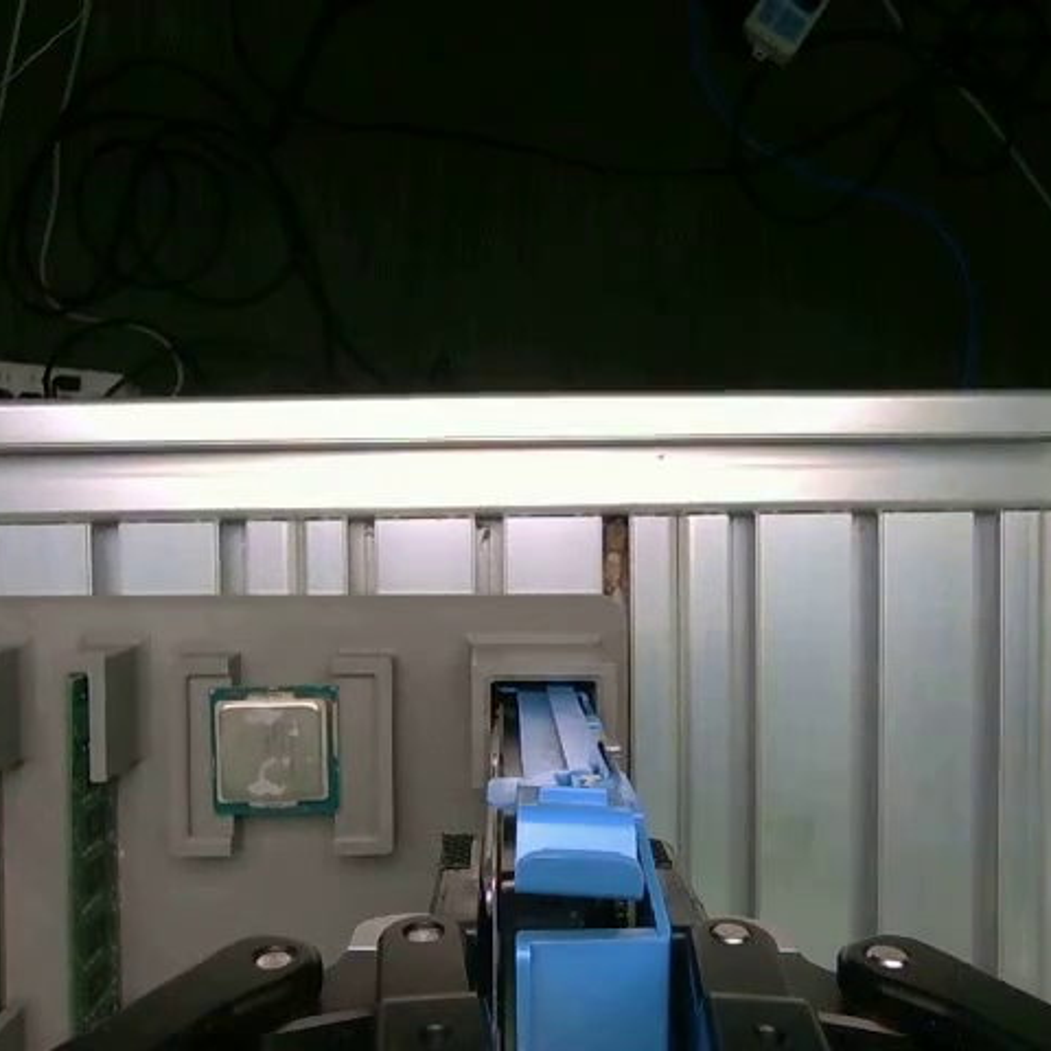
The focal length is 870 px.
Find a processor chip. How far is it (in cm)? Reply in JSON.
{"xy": [274, 749], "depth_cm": 24.9}
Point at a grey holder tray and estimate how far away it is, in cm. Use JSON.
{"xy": [406, 625], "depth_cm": 26.1}
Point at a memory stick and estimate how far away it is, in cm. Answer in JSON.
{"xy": [88, 855], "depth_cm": 24.5}
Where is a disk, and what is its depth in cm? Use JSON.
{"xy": [574, 859], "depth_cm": 11.7}
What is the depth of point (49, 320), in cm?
108.3
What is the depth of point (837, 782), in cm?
27.7
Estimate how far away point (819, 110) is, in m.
1.10
